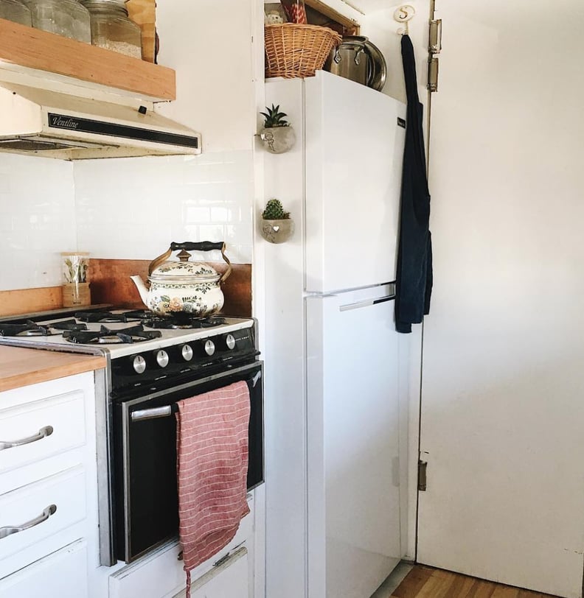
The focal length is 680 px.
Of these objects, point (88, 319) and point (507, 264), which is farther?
point (507, 264)

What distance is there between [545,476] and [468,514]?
340 mm

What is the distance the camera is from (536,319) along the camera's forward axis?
249cm

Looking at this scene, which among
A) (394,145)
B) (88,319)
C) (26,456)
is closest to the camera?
(26,456)

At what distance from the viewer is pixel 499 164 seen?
2.50m

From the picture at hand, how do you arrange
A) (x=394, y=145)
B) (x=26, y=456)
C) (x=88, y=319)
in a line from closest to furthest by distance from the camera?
(x=26, y=456) < (x=88, y=319) < (x=394, y=145)

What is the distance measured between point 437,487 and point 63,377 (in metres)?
1.71

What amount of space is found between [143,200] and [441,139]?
1.15m

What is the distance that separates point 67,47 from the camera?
185 centimetres

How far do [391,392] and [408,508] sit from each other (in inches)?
21.6

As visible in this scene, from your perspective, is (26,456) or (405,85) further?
(405,85)

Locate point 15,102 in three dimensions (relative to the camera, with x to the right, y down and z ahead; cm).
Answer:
(-71, -51, 174)

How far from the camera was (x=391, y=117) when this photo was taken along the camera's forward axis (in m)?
2.44

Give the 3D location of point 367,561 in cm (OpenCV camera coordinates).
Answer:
(27, 94, 244)

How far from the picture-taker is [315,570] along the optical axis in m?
2.16

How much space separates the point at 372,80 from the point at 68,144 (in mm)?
1126

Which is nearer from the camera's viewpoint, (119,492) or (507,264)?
(119,492)

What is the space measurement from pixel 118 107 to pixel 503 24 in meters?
1.41

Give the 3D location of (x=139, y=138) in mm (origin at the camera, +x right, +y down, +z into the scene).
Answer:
(-449, -473, 2002)

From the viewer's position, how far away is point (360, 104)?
7.30 feet

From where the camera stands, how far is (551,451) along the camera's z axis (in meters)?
2.50

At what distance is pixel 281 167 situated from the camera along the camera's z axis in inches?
82.8

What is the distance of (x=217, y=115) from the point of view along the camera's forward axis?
2.14 metres
